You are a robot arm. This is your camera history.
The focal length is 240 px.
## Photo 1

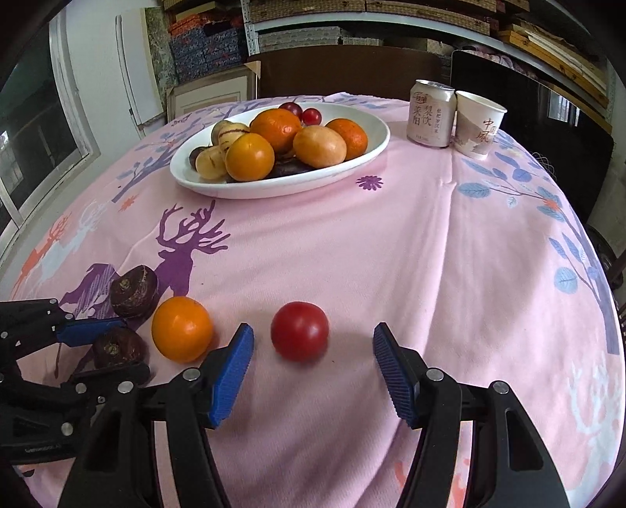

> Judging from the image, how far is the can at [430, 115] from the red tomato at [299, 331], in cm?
29.7cm
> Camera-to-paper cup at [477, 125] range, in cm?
21.0cm
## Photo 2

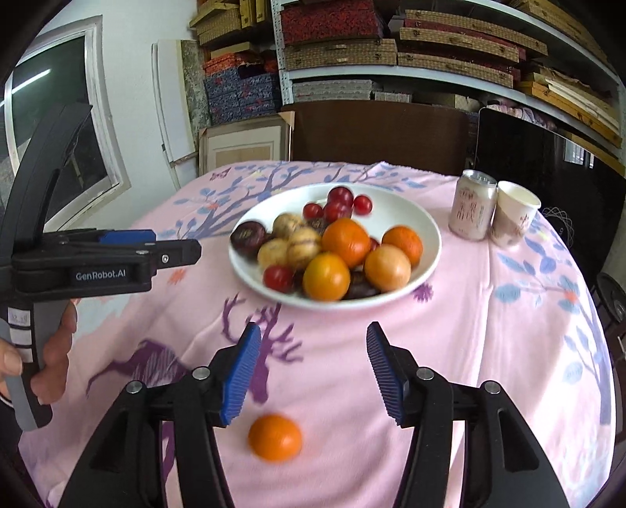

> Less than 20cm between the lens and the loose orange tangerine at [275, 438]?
Yep
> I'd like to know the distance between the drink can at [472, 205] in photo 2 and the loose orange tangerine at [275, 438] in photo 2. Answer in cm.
33.5cm
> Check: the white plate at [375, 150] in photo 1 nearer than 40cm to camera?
Yep
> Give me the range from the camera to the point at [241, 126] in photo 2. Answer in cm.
111.9cm
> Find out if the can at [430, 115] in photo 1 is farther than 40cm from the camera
Nope
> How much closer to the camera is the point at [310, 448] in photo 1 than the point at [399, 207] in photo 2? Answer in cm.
23.9cm
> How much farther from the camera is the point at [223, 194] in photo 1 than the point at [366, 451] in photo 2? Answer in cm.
5.3cm
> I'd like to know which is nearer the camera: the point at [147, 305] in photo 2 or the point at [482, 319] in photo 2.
The point at [482, 319] in photo 2
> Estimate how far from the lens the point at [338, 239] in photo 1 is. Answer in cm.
17.2cm
